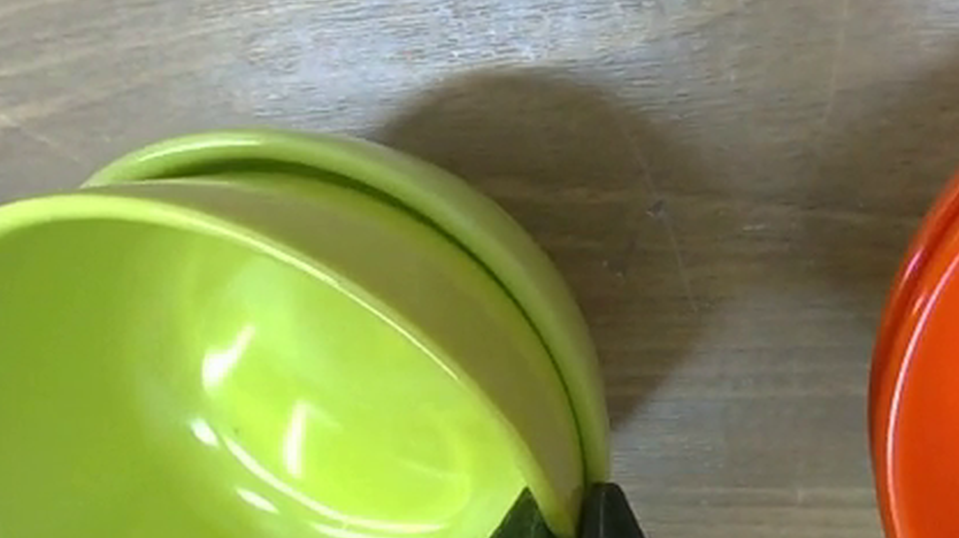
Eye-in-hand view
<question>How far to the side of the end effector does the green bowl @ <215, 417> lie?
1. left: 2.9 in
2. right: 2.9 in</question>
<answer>1.</answer>
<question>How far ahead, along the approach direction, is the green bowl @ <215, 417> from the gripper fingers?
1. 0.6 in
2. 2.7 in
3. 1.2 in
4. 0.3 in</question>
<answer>3.</answer>
